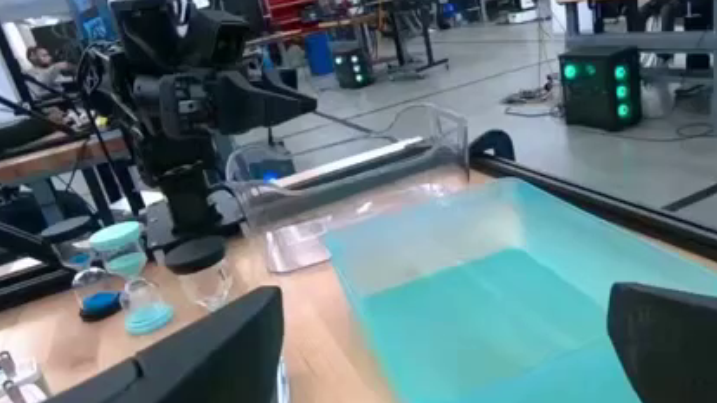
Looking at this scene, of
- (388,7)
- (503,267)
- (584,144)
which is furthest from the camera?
(388,7)

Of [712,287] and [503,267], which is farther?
[503,267]

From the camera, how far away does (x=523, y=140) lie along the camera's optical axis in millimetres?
3734

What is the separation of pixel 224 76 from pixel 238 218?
242mm

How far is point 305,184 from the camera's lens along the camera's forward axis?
80.9cm

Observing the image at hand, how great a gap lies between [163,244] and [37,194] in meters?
1.46

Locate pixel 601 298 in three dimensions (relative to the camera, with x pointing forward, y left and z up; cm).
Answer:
(41.2, -18.5, -7.4)

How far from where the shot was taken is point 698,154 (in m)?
2.81

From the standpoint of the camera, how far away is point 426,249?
505mm

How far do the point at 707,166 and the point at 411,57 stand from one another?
3.56m

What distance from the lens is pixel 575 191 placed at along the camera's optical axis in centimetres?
58.5

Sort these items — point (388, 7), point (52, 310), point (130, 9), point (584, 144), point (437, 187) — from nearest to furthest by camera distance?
point (130, 9) < point (52, 310) < point (437, 187) < point (584, 144) < point (388, 7)

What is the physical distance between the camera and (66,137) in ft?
6.34

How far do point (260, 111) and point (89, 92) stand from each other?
23.6cm

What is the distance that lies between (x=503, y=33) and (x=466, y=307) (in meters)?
5.84

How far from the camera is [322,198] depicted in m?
0.76

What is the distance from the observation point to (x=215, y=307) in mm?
557

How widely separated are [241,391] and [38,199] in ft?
6.84

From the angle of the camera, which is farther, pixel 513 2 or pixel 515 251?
pixel 513 2

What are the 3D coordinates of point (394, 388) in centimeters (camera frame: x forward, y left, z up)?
(37.7, -2.5, -12.7)

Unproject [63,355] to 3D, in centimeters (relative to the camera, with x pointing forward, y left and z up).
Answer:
(53.6, 27.2, -14.3)

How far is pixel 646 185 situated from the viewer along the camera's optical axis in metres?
2.60

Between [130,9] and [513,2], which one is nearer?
[130,9]
